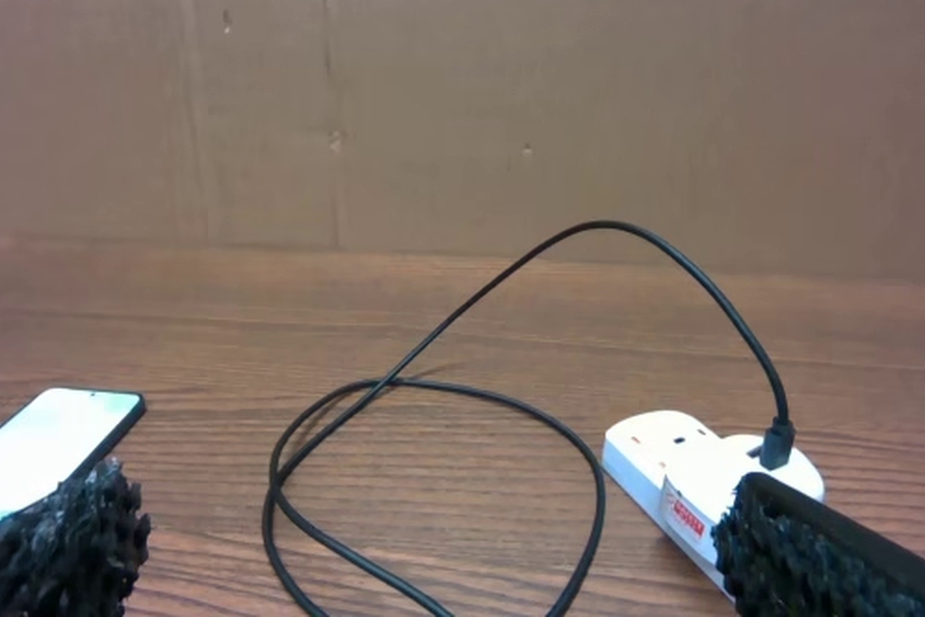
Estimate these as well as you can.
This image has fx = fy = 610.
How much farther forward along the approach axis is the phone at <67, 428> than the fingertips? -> ~22.6 cm
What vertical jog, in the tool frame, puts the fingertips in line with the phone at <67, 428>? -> down by 16.7 cm
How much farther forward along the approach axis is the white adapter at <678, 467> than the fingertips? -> ~15.4 cm
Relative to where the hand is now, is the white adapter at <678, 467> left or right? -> right
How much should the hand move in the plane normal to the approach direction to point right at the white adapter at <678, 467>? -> right by 11.4 cm, then down by 13.1 cm
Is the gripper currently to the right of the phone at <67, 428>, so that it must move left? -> yes
